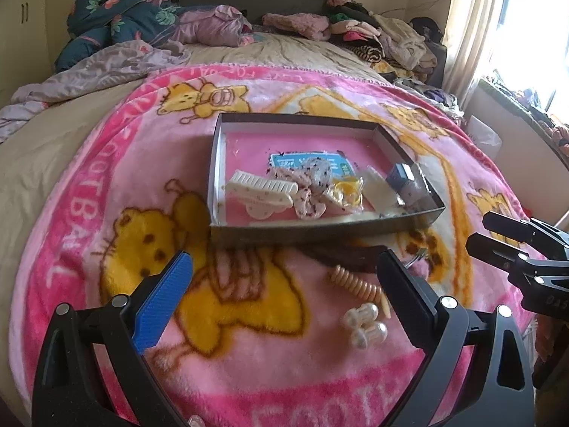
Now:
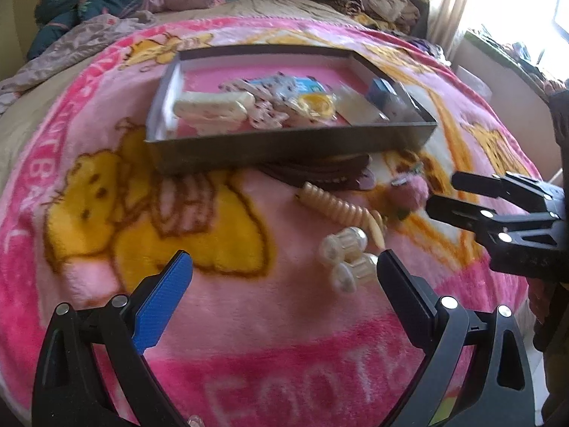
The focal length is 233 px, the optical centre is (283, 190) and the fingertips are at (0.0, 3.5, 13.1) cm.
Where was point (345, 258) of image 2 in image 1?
[362, 326]
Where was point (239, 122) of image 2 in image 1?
[285, 208]
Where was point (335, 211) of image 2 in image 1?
[356, 289]
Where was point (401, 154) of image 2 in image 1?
[411, 234]
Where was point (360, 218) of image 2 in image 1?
[375, 294]
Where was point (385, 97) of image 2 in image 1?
[403, 182]
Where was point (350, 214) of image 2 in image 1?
[367, 291]
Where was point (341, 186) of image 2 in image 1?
[362, 268]
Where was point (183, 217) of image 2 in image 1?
[238, 287]
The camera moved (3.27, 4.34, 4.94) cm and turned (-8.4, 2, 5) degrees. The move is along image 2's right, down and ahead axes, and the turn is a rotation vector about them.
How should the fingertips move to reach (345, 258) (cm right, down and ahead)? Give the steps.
In image 1: (362, 326)
Lens distortion: too large to triangulate
Estimated depth: about 14.1 cm
Right of the camera: about 4.0 cm
Down from the camera: about 4.3 cm
Offset = (right, down, depth) - fingertips = (4.0, 4.3, 14.1) - (0.0, 3.5, 13.1) = (4.0, 0.8, 1.0) cm
Between the fingers? maybe
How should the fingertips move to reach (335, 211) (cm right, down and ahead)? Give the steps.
In image 1: (356, 289)
Lens distortion: too large to triangulate
Estimated depth: about 17.0 cm
Right of the camera = (x - centre x) * depth / focal length = (335 - 283) * 17.0 / 233 = 3.8 cm
Down from the camera = (y - centre y) * depth / focal length = (211 - 190) * 17.0 / 233 = 1.5 cm
Offset = (right, down, depth) - fingertips = (3.8, 1.5, 17.0) - (0.0, 3.5, 13.1) = (3.8, -2.0, 3.9) cm
Between the fingers? no
